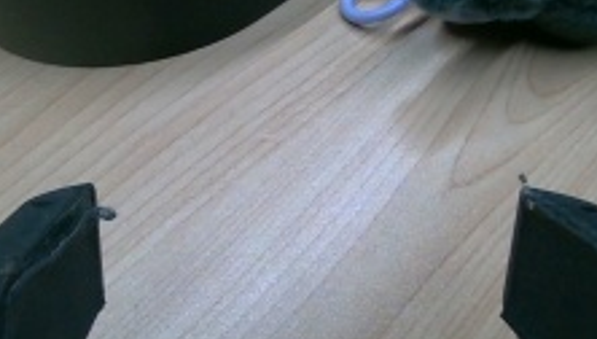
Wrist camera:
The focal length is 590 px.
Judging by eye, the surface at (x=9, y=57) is 20.8 cm from the camera.
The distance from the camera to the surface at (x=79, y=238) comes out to 8.6 cm.
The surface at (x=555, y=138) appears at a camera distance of 17.5 cm.
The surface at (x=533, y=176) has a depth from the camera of 16.7 cm.
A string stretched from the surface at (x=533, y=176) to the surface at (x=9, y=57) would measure 18.1 cm.
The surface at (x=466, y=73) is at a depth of 19.3 cm.
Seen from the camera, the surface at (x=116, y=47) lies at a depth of 19.6 cm.
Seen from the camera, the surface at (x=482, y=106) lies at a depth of 18.4 cm.
